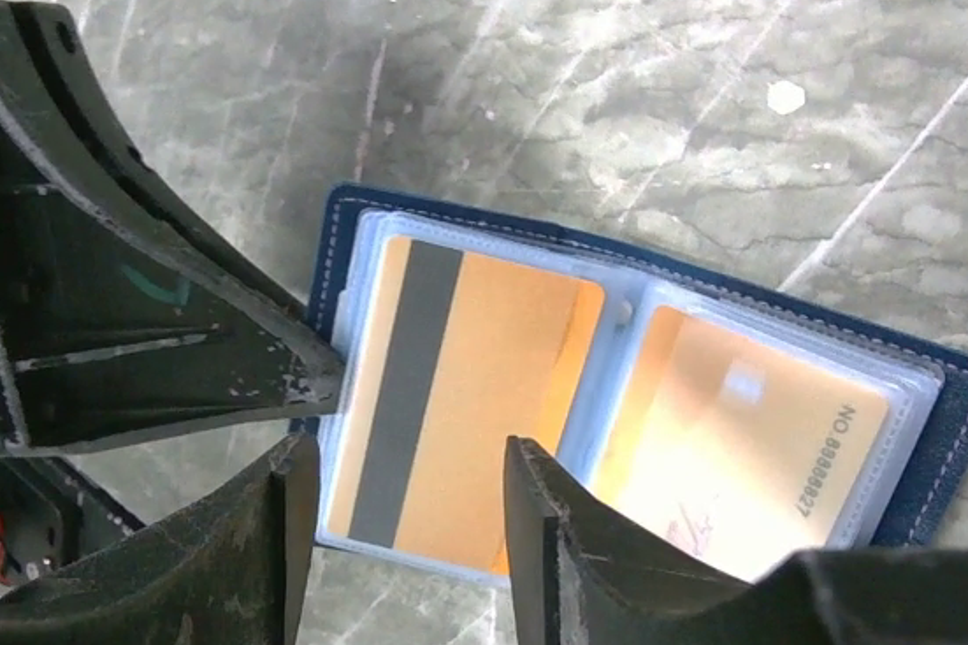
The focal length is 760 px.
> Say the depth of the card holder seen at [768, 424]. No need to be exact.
16 centimetres
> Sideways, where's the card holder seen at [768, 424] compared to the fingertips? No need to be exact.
8 centimetres right
